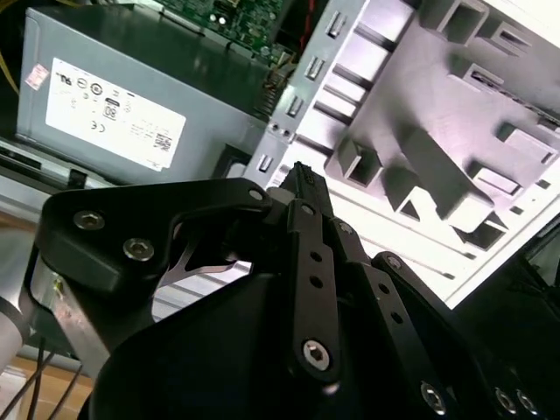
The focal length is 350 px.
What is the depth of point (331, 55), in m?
0.170
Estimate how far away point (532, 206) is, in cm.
40.6
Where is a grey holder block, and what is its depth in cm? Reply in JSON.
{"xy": [453, 19], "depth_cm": 29.2}
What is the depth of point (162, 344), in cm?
6.2
